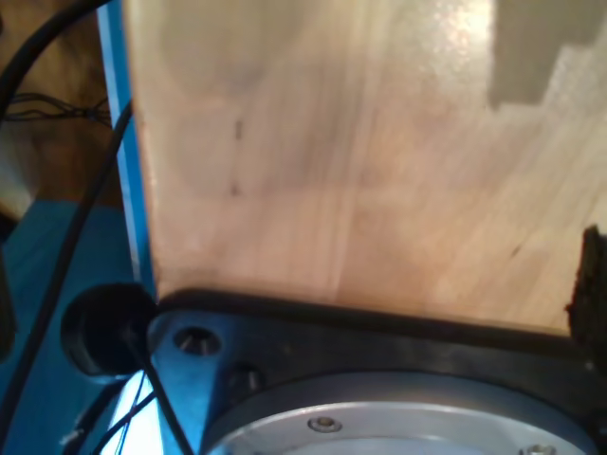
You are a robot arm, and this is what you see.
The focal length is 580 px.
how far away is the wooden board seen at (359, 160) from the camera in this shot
roughly 10.8 cm
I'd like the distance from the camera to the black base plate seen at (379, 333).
roughly 13.2 cm
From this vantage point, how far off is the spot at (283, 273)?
roughly 12.9 cm
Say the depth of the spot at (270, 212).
roughly 11.8 cm
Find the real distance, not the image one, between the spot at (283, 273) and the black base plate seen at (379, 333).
roughly 2.6 cm
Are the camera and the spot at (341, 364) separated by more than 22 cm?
no
